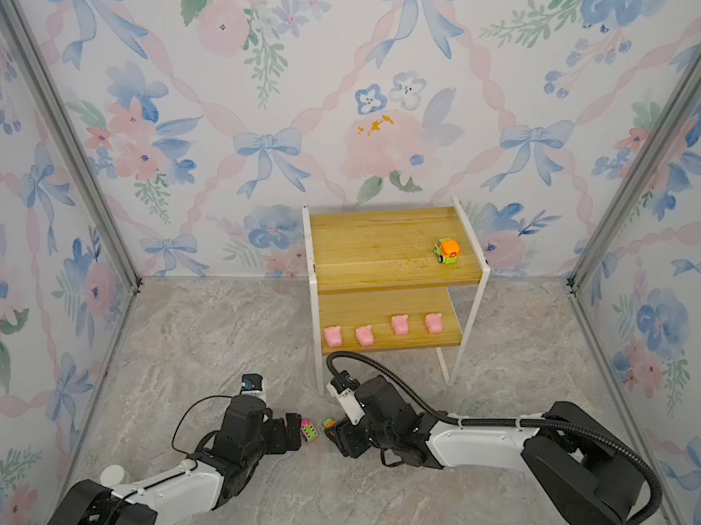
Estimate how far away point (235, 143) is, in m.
0.972
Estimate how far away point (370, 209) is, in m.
1.085
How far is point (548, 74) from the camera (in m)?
0.866
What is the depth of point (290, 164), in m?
1.011
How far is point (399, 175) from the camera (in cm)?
103.1
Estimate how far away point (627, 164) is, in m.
0.998
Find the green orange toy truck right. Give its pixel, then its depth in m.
(447, 249), 0.767 m
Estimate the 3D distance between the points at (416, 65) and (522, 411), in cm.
71.8
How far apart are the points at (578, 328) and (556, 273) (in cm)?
18.8
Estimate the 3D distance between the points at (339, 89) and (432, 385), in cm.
63.6
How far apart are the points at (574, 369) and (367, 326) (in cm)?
51.6
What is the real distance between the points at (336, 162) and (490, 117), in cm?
32.3
